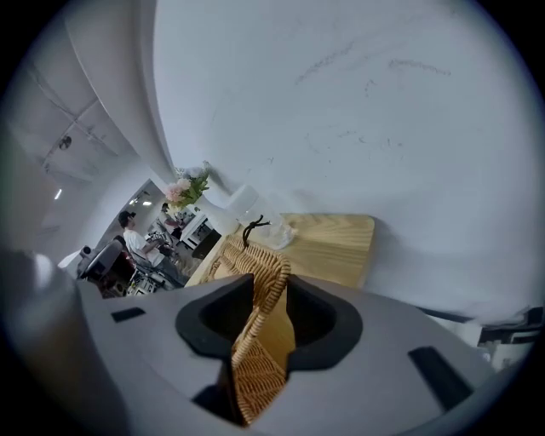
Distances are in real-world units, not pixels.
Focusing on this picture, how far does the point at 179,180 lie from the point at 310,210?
0.42m

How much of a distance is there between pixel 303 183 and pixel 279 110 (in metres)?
0.13

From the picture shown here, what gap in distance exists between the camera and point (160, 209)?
9.794 ft

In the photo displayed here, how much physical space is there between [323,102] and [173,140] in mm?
654

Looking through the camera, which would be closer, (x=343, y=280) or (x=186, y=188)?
(x=343, y=280)

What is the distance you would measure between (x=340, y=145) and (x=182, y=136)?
52.1 cm

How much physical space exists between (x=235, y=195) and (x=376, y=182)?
0.23 m

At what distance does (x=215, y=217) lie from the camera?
0.49 meters

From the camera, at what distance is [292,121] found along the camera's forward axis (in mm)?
148

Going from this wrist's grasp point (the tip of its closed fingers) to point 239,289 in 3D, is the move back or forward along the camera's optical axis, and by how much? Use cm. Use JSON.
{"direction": "back", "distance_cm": 2.0}

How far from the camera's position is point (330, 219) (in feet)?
0.78

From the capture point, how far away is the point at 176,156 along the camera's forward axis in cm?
61.6

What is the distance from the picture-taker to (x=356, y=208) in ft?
0.63

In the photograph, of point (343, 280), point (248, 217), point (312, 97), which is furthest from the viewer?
point (248, 217)

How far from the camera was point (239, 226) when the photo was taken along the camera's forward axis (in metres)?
0.53

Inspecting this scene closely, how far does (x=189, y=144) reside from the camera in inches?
15.53

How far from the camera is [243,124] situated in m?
0.20

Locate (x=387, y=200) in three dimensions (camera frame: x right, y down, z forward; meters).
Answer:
(0.161, -0.020, 0.146)

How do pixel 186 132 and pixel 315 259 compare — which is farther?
pixel 186 132

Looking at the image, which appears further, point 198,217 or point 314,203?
point 198,217

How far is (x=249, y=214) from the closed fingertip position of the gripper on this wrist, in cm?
14.5

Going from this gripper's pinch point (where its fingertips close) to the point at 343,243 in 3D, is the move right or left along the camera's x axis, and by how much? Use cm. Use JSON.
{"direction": "right", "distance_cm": 12.2}

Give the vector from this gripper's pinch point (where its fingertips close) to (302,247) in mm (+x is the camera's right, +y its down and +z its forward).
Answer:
(66, 11, 138)

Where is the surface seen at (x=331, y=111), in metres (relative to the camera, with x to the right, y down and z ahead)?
(0.064, -0.113, 0.111)

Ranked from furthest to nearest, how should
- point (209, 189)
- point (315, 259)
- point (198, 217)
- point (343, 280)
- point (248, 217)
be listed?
point (198, 217) > point (209, 189) > point (248, 217) > point (315, 259) > point (343, 280)

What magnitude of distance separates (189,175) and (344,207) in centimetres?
48.3

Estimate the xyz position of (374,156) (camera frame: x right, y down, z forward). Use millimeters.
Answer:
(118, -68, 119)
